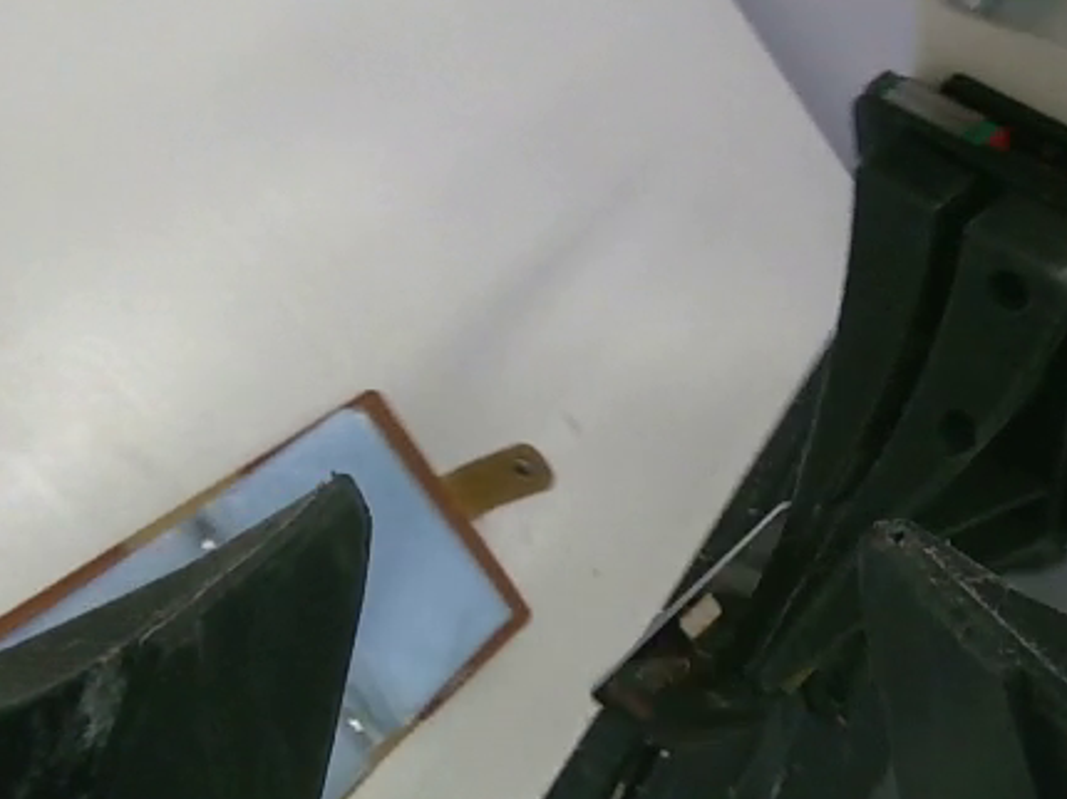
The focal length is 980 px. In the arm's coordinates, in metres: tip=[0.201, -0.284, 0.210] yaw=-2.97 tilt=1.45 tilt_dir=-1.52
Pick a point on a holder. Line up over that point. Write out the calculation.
Holder: pixel (393, 584)
Spot straight below the gripper: (163, 740)
Offset right in the picture ≈ 0.055 m
Offset up in the picture ≈ 0.056 m
Picture right, in the arm's axes = (cos(yaw), sin(yaw)) = (cos(-2.97), sin(-2.97)) = (-0.985, -0.171)
Picture up, in the arm's axes = (-sin(yaw), cos(yaw)) = (0.171, -0.985)
Move = offset right * picture right + offset up * picture up = 0.055 * (-0.985, -0.171) + 0.056 * (0.171, -0.985) = (-0.045, -0.065) m
Target = tip + move = (0.201, -0.284) + (-0.045, -0.065) = (0.156, -0.349) m
Length of the move = sqrt((-0.045)^2 + (-0.065)^2) = 0.079 m
Lined up to begin with (within 0.02 m)? 0.079 >= 0.02, so no
